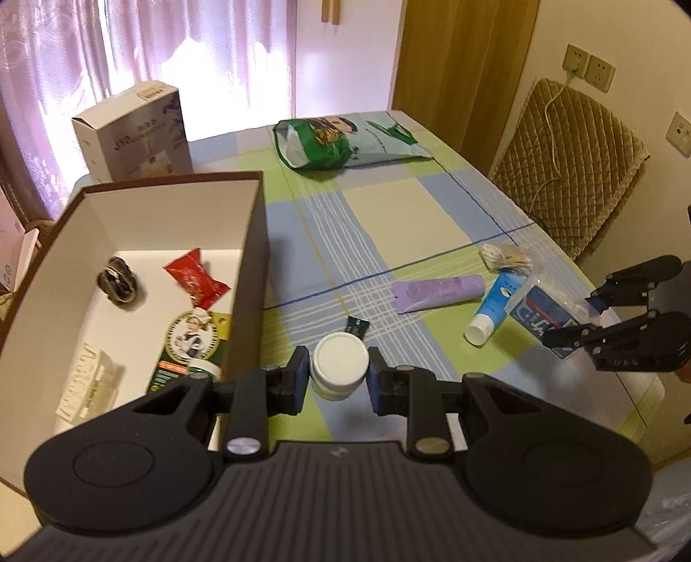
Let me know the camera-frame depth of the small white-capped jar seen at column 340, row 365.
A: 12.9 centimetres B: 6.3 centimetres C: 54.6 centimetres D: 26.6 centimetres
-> A
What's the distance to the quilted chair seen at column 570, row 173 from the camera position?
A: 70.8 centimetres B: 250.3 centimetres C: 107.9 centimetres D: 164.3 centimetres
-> A
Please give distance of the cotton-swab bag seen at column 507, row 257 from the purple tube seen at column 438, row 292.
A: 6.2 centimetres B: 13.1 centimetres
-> B
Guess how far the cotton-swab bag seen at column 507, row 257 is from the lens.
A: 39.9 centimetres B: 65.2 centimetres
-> A
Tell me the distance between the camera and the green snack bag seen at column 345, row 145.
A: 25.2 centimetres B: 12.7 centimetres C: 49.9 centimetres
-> C
